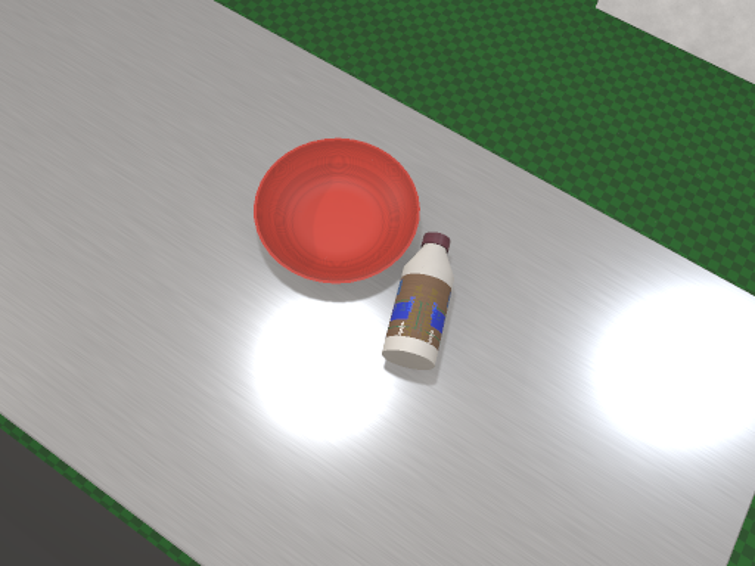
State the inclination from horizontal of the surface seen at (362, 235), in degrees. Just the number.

0

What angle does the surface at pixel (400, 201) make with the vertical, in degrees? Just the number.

48

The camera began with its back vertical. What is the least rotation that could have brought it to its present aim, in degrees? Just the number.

67

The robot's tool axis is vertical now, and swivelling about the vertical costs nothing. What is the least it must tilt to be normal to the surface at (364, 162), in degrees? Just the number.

44

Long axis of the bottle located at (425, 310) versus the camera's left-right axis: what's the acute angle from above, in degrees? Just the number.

76

